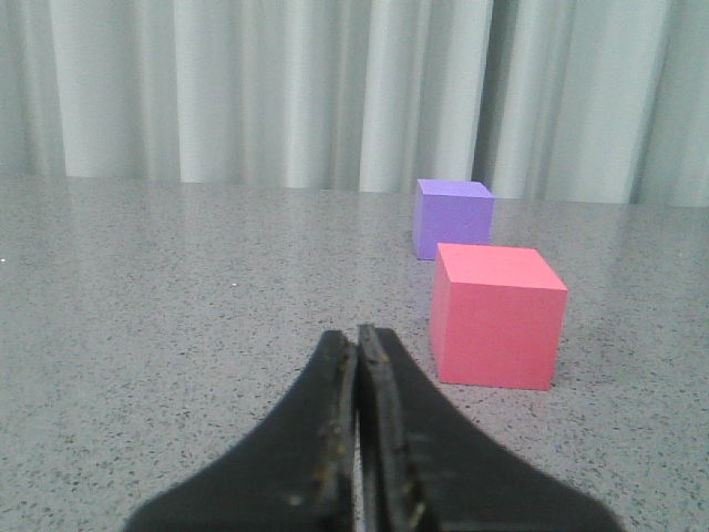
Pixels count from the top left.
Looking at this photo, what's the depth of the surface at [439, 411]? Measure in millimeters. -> 83 mm
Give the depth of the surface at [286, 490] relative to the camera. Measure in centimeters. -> 6.1 cm
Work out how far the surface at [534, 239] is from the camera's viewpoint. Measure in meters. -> 0.551 m
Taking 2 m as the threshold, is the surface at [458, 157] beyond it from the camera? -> Nope
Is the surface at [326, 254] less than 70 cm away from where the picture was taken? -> Yep
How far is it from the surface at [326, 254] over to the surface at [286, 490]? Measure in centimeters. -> 41.8 cm
